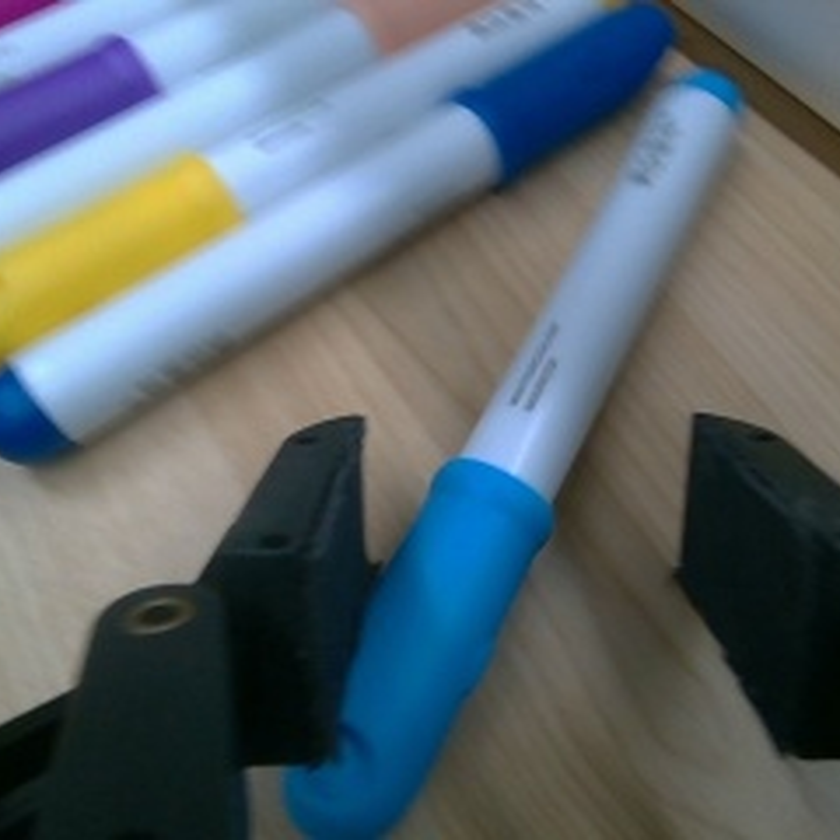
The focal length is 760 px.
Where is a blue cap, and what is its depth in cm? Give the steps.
Pixel: (582, 78)
Endpoints: (555, 48), (596, 121)
Apparent span = sqrt((596 - 555)**2 + (121 - 48)**2) = 84 px
Actual span ~ 1.5 cm
Depth = focal length * actual span / apparent span = 760 * 1.5 / 84 = 13.6 cm
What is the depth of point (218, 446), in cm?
11.6
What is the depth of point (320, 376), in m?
0.122
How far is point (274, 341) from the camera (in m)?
0.124
